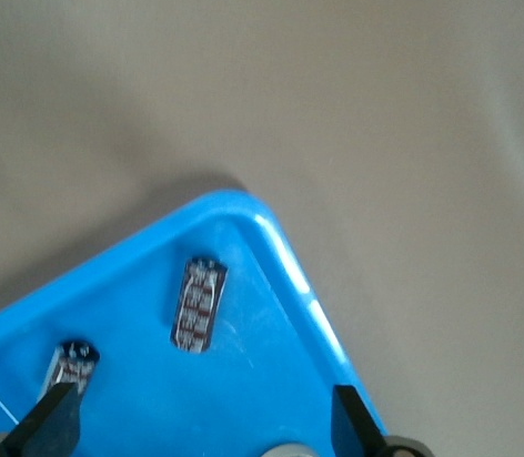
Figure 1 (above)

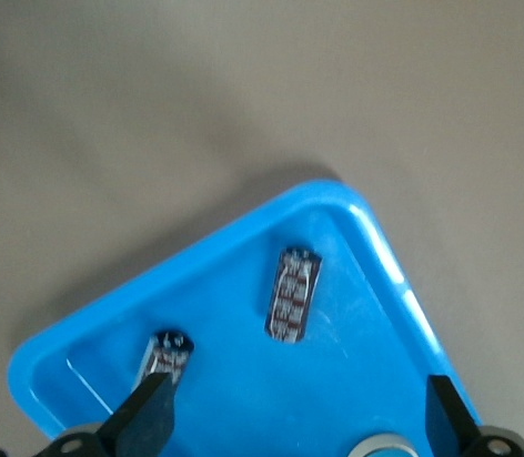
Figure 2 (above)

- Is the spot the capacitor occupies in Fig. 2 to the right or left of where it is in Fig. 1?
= right
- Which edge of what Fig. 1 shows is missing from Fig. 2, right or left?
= right
